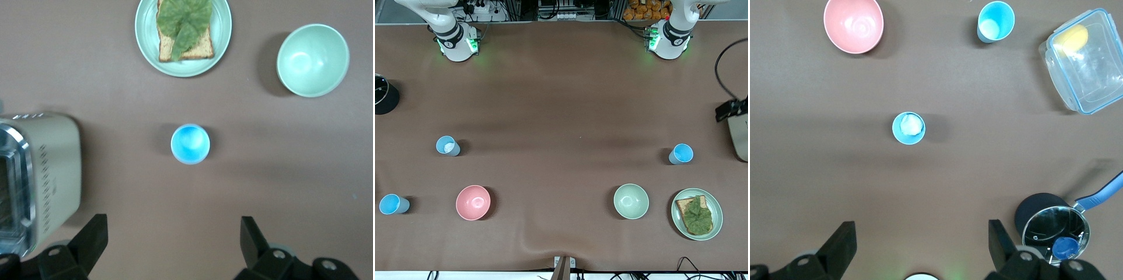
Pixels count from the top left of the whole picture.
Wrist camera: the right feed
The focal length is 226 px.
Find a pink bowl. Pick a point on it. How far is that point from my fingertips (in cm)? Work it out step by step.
Where the fingertips would meet: pixel (923, 223), depth ≈ 16.4 cm
Pink bowl: pixel (854, 25), depth ≈ 54.2 cm
Ahead = object depth - fingertip depth = 54.2 - 16.4 = 37.8 cm
Right of the fingertips ≈ -19.1 cm
Down from the fingertips ≈ -34.1 cm
Straight-line distance = √(ahead² + right² + down²) = √(37.8² + (-19.1)² + (-34.1)²) = 54.4 cm
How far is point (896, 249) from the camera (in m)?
0.691
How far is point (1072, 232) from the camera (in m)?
0.614
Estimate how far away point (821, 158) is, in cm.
62.7
